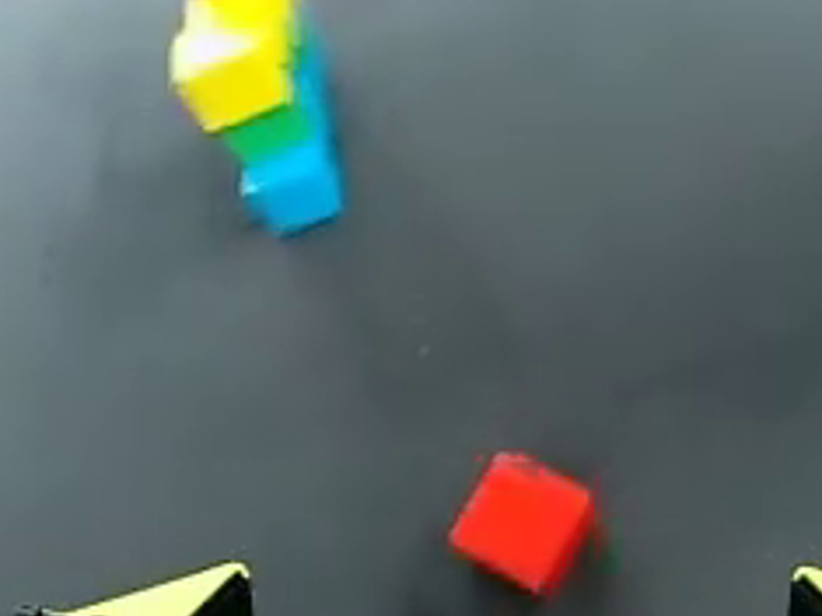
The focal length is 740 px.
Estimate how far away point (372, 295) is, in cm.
28.4
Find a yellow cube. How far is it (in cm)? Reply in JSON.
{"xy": [229, 75], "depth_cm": 24.1}
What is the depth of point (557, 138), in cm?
30.6
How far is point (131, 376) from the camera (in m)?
0.286
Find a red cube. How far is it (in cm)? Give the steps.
Position in the image: (526, 523)
Endpoints: (474, 496), (579, 552)
Span in pixels = sqrt((579 - 474)^2 + (552 - 496)^2) = 119 px
Real span: about 3.4 cm
Depth = focal length * real span / span in pixels = 740 * 3.4 / 119 = 21.1 cm
